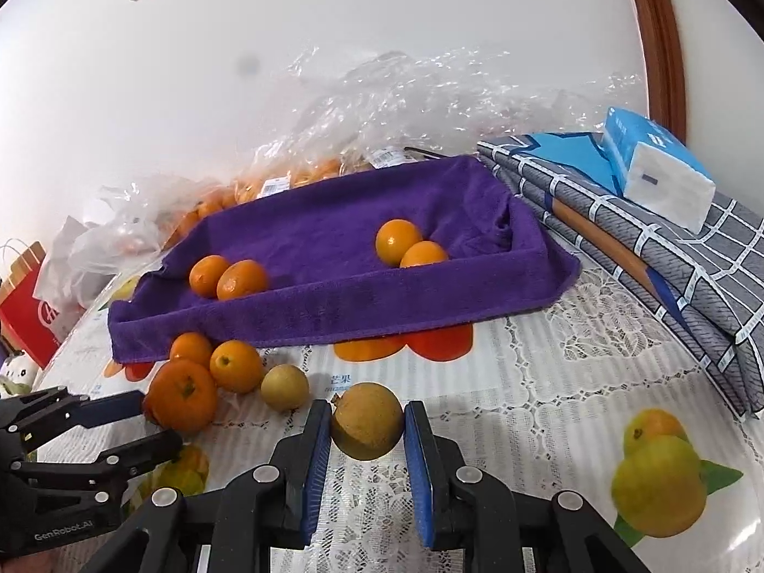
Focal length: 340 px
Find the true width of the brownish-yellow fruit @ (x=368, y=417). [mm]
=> Best guess: 24 millimetres.
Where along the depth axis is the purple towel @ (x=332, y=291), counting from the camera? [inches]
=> It's roughly 7.4 inches from the lens.
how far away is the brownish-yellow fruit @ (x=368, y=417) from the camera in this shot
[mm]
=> The brownish-yellow fruit @ (x=368, y=417) sits about 106 millimetres away.
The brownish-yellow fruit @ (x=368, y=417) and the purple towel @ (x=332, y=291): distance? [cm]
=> approx 9.7 centimetres
